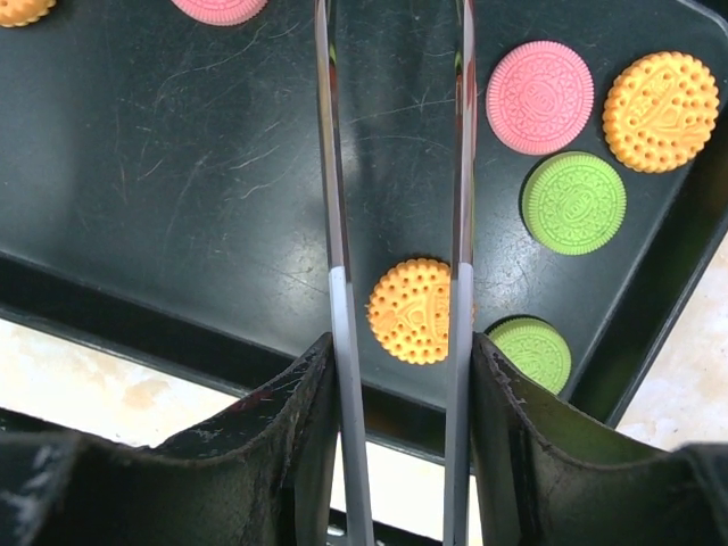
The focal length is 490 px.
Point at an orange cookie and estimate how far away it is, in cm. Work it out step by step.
Position in the image: (660, 114)
Endpoints: (660, 54), (660, 172)
Apparent span = 172 - 54 = 118 px
Actual span ≈ 4.8 cm
Depth = focal length * actual span / apparent span = 490 * 4.8 / 118 = 19.9 cm
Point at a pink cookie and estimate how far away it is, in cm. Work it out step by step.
Position in the image: (539, 85)
Endpoints: (539, 41), (539, 154)
Apparent span = 154 - 41 = 113 px
Actual span ≈ 4.5 cm
Depth = focal length * actual span / apparent span = 490 * 4.5 / 113 = 19.5 cm
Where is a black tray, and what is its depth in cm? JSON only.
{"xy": [131, 207], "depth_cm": 21.2}
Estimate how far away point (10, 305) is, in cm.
19.8
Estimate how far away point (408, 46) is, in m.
0.201
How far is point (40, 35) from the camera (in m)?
0.192
